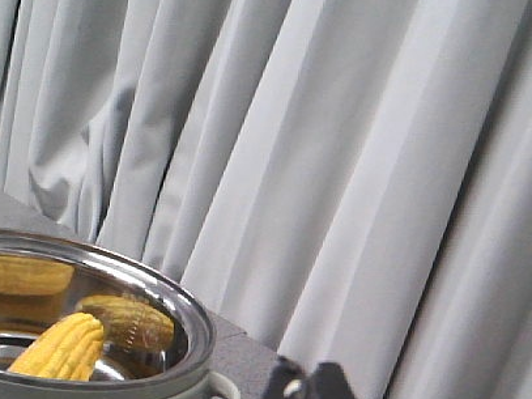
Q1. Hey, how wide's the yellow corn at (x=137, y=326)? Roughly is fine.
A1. Roughly 4 centimetres.

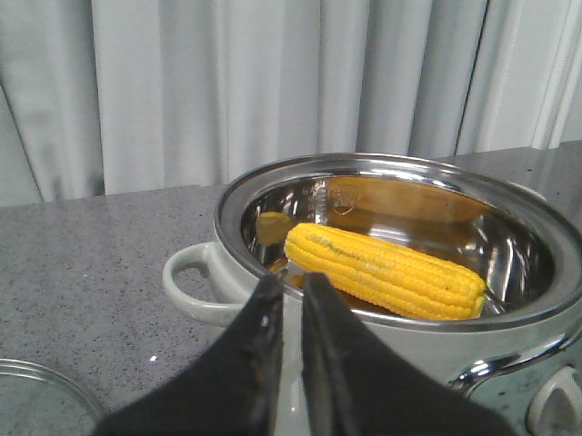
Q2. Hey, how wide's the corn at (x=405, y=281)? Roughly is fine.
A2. Roughly 5 centimetres.

